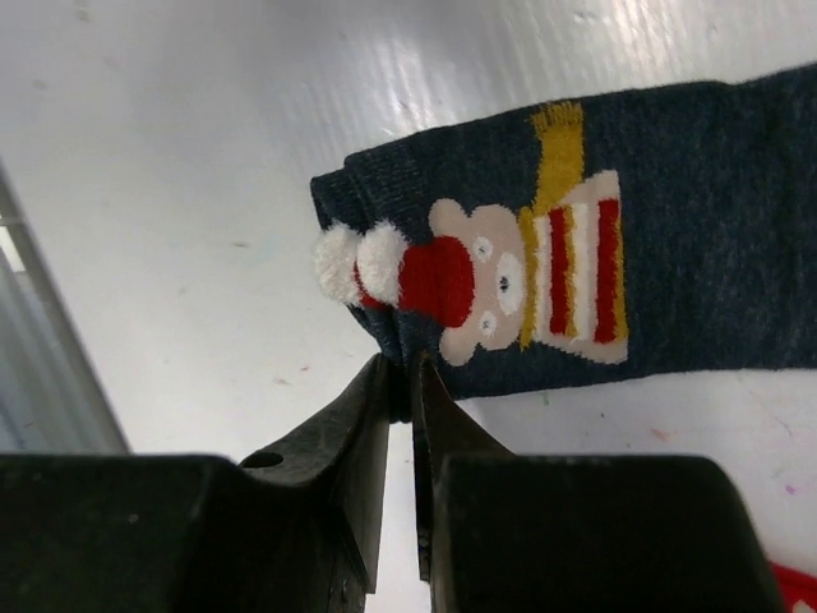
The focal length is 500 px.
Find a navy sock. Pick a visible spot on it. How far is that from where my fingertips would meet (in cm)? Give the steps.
Where the fingertips would meet: pixel (400, 366), depth ~ 14.9 cm
Navy sock: pixel (626, 235), depth ~ 13.6 cm
Ahead = object depth - fingertip depth = 13.6 - 14.9 = -1.3 cm
Right of the fingertips ~ 6.2 cm
Down from the fingertips ~ -3.7 cm
Distance = sqrt(ahead**2 + right**2 + down**2) = sqrt((-1.3)**2 + 6.2**2 + (-3.7)**2) = 7.3 cm
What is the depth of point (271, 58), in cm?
17.0
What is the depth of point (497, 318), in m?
0.145
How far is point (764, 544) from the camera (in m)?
0.030
